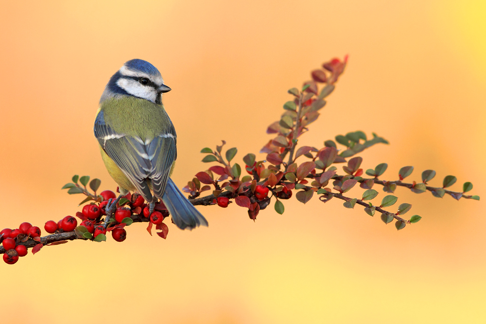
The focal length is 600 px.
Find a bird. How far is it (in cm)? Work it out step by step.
Location: (141, 140)
Endpoints: (120, 67), (177, 226)
Apparent size = sqrt((177 - 120)^2 + (226 - 67)^2) = 169 px
Actual size: about 10.0 cm
Distance = focal length * actual size / apparent size = 600 * 10.0 / 169 = 35.5 cm
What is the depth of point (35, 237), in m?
0.250
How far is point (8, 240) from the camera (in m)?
0.249
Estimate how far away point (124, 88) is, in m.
0.393
